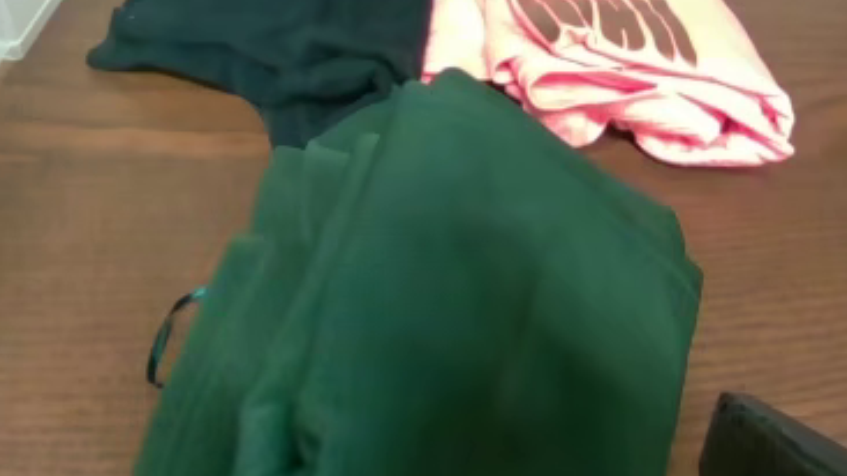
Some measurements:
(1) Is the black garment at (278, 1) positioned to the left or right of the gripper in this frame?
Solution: Left
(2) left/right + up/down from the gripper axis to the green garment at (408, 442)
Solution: 17 millimeters to the right / 54 millimeters down
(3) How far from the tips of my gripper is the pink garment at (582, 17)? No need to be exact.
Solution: 272 millimeters
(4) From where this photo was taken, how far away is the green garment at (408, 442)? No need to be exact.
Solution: 170 millimeters
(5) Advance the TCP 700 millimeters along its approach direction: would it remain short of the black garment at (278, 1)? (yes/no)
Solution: No
